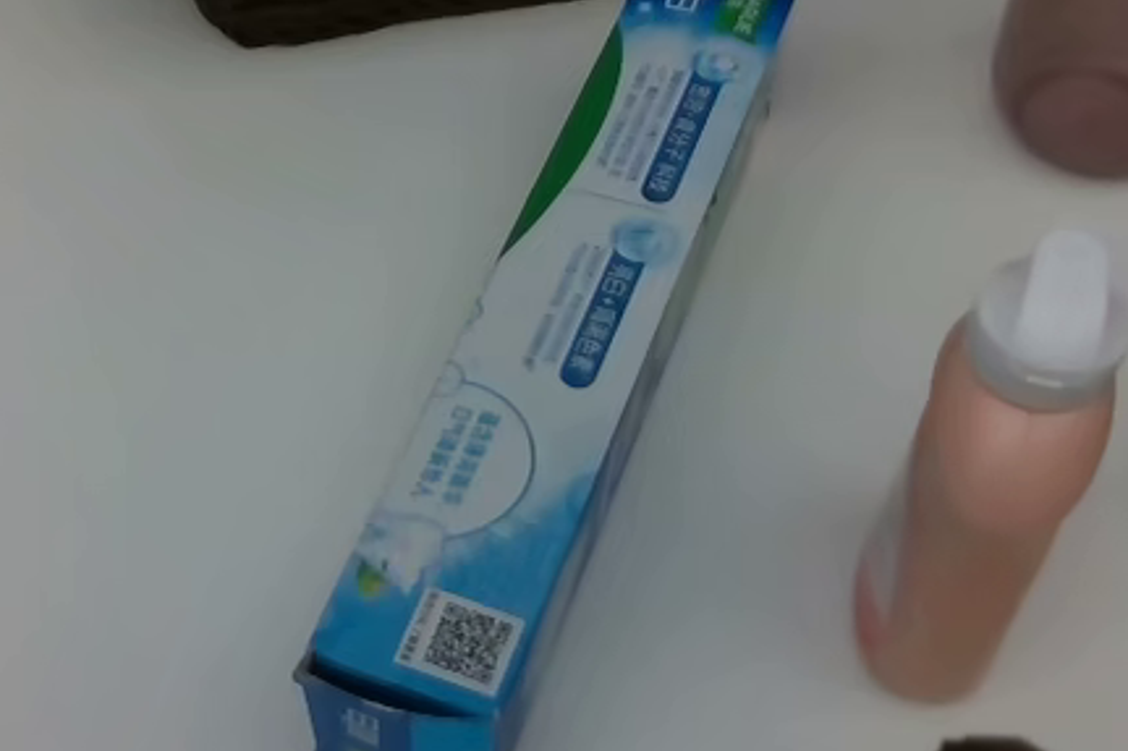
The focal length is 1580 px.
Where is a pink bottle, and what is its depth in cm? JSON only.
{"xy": [1014, 435], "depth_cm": 29.2}
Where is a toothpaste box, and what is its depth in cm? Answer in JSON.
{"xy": [448, 605], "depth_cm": 31.8}
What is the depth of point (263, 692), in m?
0.373
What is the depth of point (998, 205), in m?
0.448
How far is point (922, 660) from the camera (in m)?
0.348
